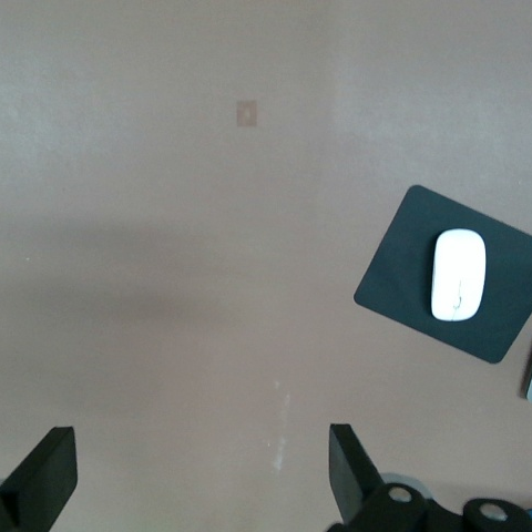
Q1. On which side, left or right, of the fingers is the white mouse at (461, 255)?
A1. Right

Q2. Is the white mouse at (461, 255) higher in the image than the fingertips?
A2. Yes

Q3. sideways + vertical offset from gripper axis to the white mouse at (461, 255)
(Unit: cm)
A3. 28.0 centimetres right, 5.0 centimetres up

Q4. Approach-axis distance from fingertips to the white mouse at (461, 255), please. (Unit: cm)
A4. 34.4 centimetres

